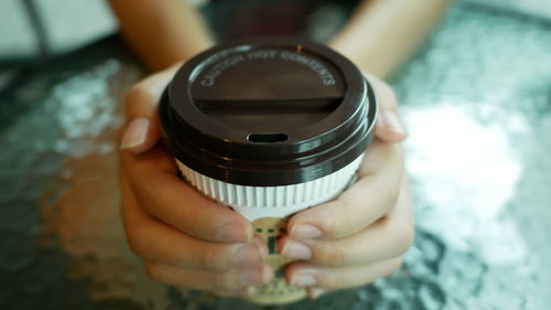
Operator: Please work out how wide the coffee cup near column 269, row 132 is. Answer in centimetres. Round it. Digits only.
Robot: 9
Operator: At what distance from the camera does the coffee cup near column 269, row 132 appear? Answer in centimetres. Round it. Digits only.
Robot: 29
